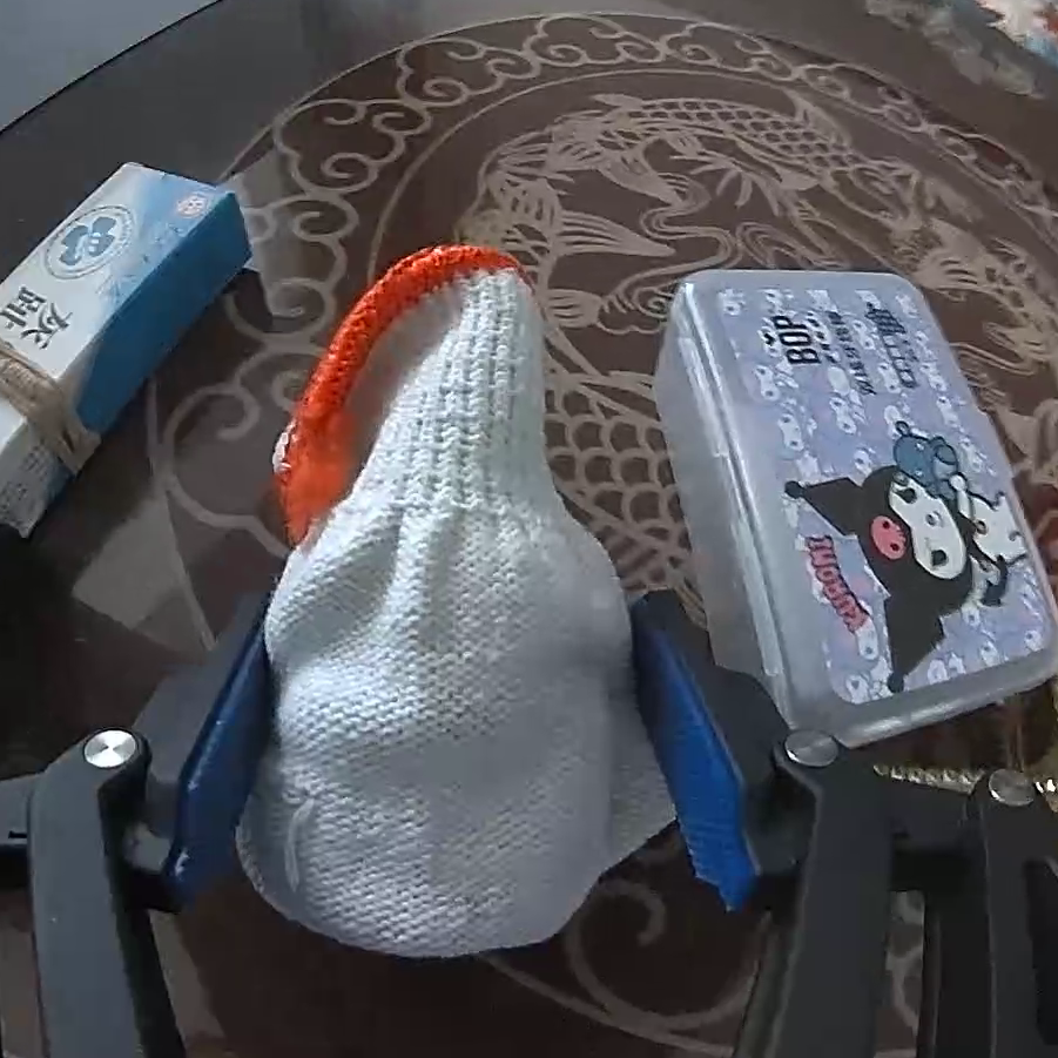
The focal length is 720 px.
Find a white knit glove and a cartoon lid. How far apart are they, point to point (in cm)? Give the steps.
White knit glove: pixel (443, 675), depth ~ 8.5 cm
Cartoon lid: pixel (854, 487), depth ~ 10.4 cm
Difference in the image plane ~ 6.9 cm
Depth difference = 10.4 - 8.5 = 1.9 cm
Total distance = sqrt(difference in the image plane**2 + depth difference**2) = sqrt(6.9**2 + 1.9**2) = 7.2 cm
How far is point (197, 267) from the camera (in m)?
0.158
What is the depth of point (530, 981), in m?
0.091
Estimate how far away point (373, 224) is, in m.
0.187
